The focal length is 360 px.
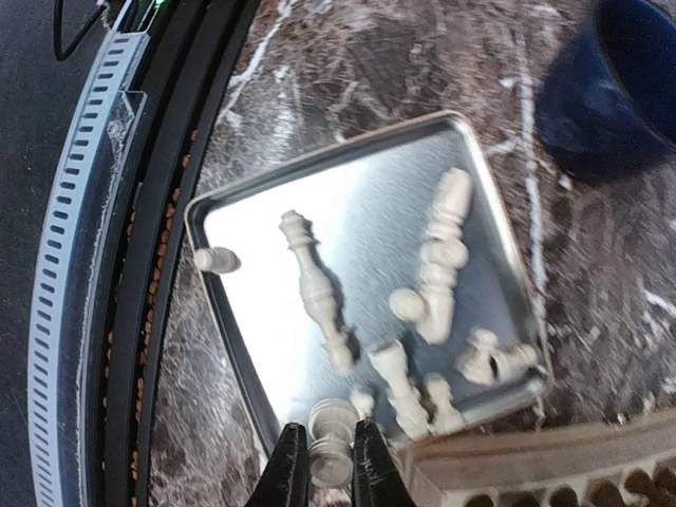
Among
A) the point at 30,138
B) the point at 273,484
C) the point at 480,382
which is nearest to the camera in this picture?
the point at 273,484

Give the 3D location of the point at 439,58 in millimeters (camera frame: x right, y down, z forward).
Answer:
(69, -122, 196)

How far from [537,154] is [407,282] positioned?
0.112 meters

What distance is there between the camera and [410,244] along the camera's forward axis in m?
0.191

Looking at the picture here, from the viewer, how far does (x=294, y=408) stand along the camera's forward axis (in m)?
0.191

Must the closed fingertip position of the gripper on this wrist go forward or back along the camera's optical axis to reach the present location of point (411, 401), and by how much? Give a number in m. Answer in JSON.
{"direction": "forward", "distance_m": 0.079}

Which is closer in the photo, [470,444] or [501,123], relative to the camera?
[470,444]

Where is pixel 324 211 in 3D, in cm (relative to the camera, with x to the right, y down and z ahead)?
(-0.2, -2.3, 19.6)

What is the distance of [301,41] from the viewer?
0.672ft

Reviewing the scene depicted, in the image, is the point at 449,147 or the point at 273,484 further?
the point at 449,147

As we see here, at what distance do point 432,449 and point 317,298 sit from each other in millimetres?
102

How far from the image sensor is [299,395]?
0.628 feet

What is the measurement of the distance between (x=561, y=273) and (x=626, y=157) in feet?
0.256

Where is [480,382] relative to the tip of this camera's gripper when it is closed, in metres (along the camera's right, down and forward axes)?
(0.078, 0.015, 0.075)

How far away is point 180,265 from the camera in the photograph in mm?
204

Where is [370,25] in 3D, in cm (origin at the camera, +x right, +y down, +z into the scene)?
(2.7, -14.7, 20.1)

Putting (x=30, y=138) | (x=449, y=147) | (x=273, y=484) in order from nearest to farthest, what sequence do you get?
(x=273, y=484), (x=449, y=147), (x=30, y=138)

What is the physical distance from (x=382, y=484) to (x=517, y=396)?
0.155m

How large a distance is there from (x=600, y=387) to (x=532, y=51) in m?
0.224

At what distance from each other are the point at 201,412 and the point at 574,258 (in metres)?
0.243

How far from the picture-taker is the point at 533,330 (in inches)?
7.09

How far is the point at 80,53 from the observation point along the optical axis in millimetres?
220

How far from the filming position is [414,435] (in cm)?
17.2

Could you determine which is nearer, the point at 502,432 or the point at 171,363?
the point at 502,432

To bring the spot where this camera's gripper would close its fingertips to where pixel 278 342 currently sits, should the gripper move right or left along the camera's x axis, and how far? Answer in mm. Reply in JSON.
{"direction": "left", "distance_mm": 28}

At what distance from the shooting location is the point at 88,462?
7.94 inches

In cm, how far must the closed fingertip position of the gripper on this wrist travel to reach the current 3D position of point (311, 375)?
10.0
